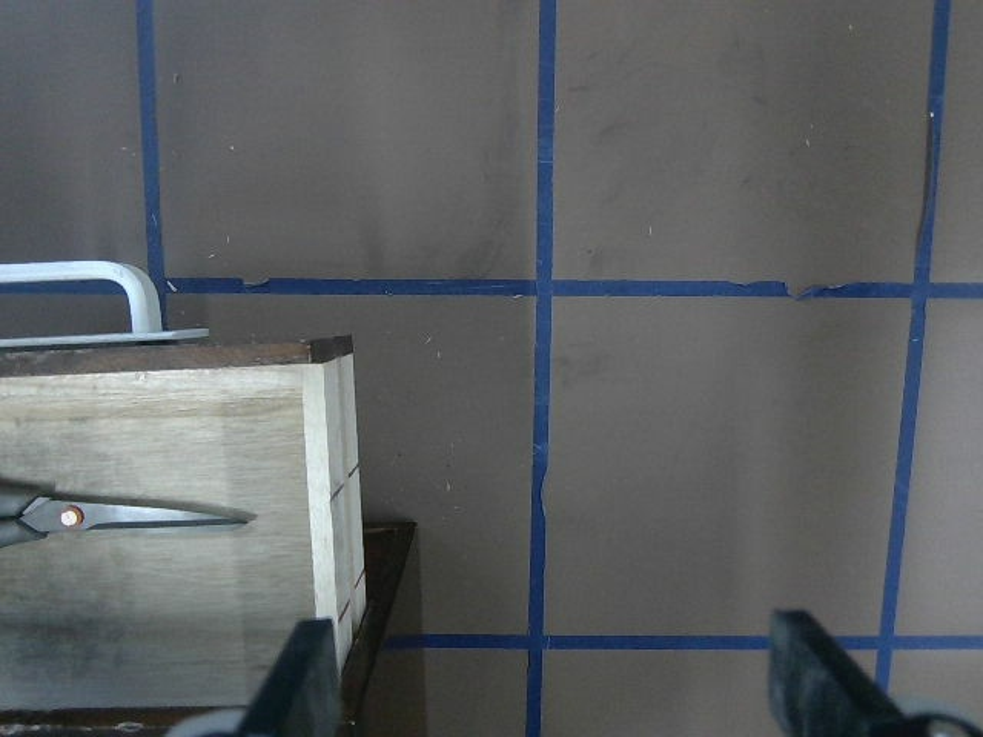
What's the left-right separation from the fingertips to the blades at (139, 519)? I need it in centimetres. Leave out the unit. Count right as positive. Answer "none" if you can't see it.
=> -18.5
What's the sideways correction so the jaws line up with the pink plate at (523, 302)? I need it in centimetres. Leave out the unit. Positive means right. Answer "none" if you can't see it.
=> none
